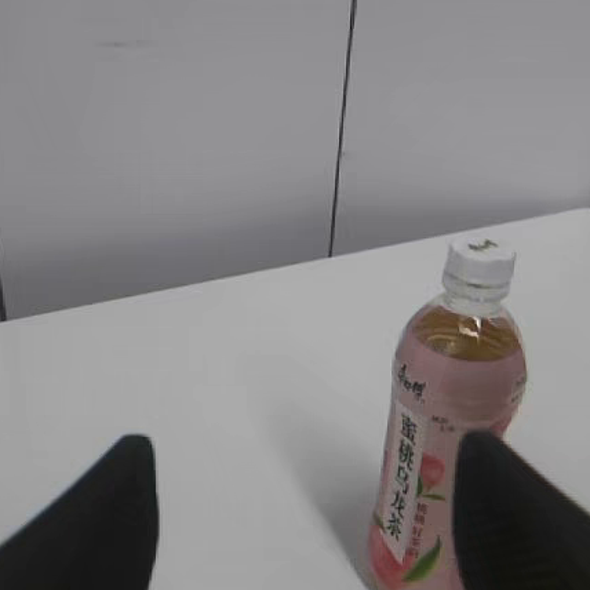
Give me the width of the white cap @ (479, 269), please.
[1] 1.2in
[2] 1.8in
[1]
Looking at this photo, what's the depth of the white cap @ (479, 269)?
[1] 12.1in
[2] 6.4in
[1]
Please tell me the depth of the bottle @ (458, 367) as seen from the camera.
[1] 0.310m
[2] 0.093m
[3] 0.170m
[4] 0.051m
[1]
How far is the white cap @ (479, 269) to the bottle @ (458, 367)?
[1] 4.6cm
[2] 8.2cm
[1]
